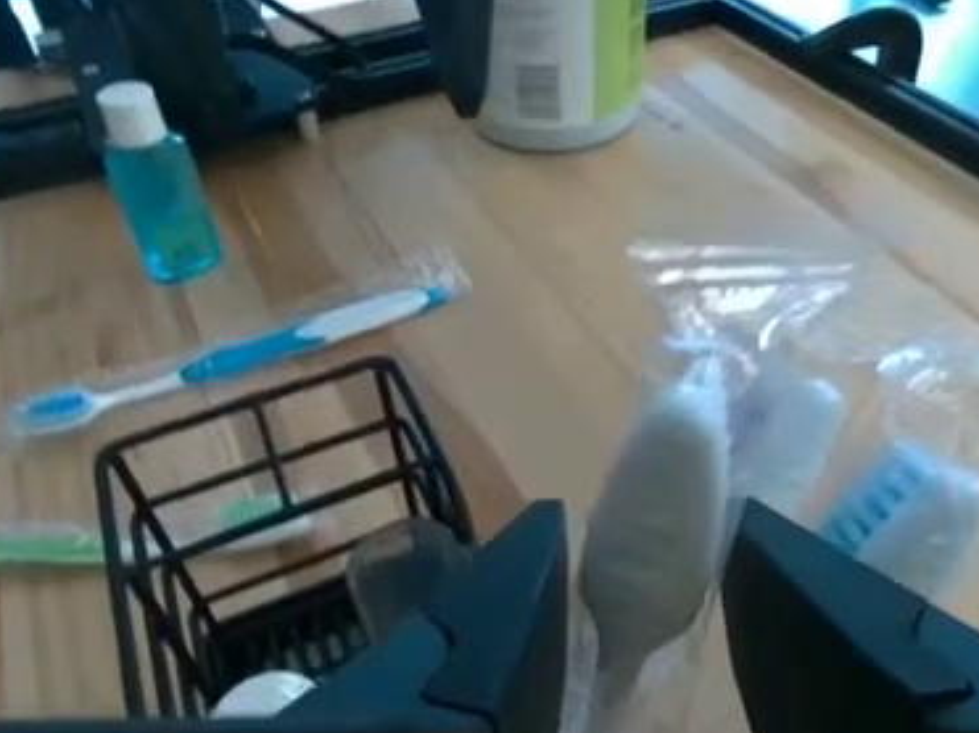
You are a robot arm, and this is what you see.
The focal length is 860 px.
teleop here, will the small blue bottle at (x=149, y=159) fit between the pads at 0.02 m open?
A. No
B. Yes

A

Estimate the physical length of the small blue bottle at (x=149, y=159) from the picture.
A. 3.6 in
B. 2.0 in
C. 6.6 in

A

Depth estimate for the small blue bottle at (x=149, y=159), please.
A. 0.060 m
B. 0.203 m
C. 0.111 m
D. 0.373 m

D

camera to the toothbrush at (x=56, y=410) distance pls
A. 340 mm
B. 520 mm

A

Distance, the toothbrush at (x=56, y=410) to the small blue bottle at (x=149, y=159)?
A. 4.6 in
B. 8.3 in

A

